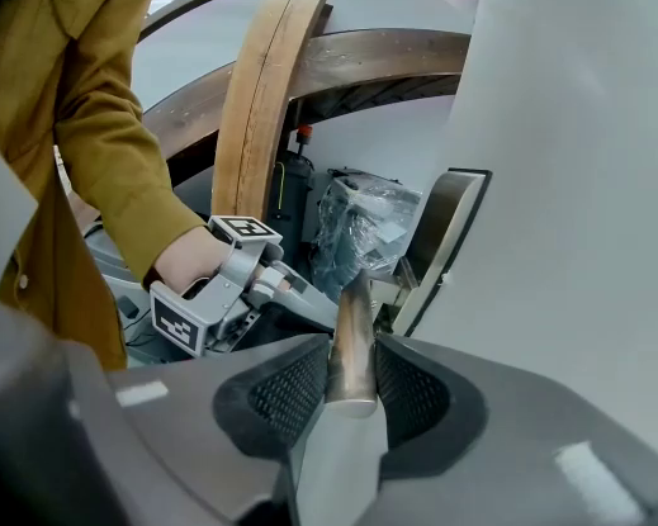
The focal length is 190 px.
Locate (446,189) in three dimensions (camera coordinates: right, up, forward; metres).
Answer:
(0.097, 0.060, 0.133)

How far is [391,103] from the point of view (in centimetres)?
133.2

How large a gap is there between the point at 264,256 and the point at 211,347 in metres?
0.109

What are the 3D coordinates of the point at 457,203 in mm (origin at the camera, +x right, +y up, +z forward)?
(90, 41, 113)

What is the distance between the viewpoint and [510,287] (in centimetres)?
6.6

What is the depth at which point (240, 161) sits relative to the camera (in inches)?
17.92

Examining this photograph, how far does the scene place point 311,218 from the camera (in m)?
1.695

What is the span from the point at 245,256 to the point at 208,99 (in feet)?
2.168

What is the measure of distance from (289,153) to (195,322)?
1143 mm

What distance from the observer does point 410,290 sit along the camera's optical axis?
15.0 cm

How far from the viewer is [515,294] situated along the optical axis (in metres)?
0.063

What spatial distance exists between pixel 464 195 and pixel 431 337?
106mm

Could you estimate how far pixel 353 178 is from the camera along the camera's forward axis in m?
0.962

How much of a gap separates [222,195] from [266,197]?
12.9 centimetres

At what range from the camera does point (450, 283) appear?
0.395ft

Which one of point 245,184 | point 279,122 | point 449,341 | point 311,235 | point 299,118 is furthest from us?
point 311,235

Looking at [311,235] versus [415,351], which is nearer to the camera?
[415,351]

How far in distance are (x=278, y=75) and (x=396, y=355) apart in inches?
23.37

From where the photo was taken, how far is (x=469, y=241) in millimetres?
108

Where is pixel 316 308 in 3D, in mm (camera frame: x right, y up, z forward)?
(-13, -47, 197)

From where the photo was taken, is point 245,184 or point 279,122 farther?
point 245,184

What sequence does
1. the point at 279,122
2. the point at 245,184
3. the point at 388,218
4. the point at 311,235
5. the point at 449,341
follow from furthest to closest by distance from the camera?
the point at 311,235 → the point at 388,218 → the point at 245,184 → the point at 279,122 → the point at 449,341

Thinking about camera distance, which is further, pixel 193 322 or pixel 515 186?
pixel 193 322
